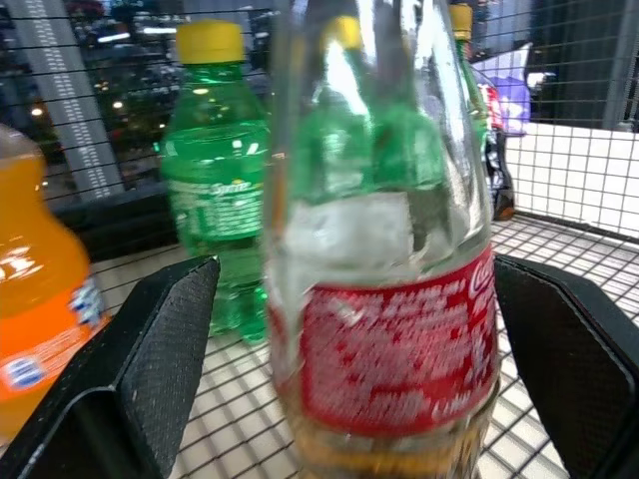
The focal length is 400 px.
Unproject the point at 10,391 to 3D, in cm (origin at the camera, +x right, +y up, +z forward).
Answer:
(-12.3, -6.0, 15.2)

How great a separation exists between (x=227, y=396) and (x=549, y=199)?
1.106ft

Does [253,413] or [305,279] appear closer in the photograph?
[305,279]

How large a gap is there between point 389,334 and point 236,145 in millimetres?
136

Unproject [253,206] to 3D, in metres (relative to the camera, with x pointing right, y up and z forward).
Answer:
(-0.032, 0.016, 0.185)

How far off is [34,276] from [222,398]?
94mm

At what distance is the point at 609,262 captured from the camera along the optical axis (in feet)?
0.865

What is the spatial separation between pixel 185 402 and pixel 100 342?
23 millimetres

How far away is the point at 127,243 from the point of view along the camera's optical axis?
0.325m

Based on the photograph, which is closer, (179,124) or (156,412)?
(156,412)

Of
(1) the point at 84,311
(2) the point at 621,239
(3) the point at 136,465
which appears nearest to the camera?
(3) the point at 136,465

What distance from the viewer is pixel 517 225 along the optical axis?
1.095ft

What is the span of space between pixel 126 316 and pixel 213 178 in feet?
0.396

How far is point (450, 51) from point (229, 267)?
155 mm

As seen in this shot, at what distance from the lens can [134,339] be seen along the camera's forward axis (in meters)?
0.062

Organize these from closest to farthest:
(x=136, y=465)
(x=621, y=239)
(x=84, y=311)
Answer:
1. (x=136, y=465)
2. (x=84, y=311)
3. (x=621, y=239)

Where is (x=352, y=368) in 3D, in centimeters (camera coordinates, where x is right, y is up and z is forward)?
(0.6, -2.4, 7.3)

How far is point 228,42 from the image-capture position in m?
0.175

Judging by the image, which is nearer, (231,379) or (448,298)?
(448,298)

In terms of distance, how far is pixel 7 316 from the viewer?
0.140 m

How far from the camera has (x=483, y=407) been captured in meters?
0.078

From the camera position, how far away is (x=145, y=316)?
0.067 meters

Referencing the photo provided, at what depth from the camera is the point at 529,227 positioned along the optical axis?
328mm
